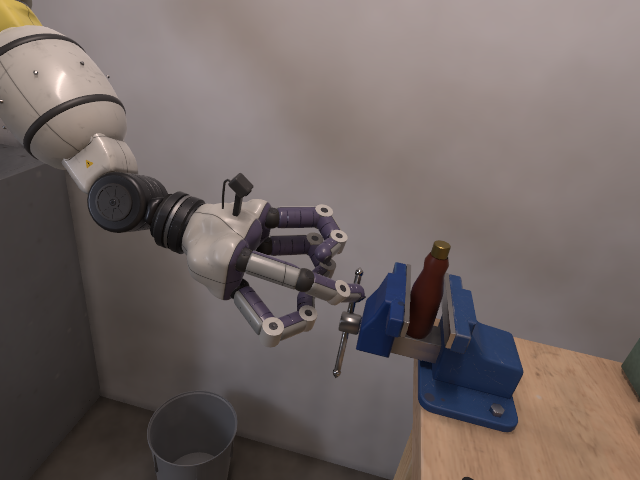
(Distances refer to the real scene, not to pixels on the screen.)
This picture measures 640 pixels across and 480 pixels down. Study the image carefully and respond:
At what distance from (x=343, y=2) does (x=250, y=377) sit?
105.3 centimetres

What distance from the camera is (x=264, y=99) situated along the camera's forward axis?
0.908 m

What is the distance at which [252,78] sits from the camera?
89.3cm

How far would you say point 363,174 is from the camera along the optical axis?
937 mm

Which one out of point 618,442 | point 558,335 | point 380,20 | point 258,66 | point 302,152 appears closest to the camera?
point 618,442

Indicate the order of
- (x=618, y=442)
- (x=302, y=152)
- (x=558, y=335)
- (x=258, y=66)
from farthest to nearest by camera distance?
(x=558, y=335) > (x=302, y=152) > (x=258, y=66) > (x=618, y=442)

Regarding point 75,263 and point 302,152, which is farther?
point 75,263

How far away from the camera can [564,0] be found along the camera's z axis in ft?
2.370

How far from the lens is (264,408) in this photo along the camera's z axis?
1.359m

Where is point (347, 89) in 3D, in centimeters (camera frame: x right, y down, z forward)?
(5.7, -31.1, 86.3)

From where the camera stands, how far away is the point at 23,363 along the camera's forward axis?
110.9cm

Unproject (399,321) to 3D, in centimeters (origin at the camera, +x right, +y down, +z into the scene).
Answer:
(9.7, 10.0, 51.1)

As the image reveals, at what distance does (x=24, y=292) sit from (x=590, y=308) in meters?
1.378

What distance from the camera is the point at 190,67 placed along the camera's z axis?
910 mm

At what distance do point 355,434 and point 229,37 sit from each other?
1.171m

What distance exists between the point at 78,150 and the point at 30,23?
0.201 m

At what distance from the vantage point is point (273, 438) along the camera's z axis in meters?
1.417

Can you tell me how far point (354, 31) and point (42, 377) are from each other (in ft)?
4.038

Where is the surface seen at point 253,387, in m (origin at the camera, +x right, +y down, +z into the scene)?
(-0.211, 0.467, 1.325)

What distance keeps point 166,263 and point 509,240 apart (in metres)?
0.888

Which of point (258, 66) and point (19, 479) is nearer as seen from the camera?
point (258, 66)

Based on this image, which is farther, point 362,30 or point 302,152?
point 302,152

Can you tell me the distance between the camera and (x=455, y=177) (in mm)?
897
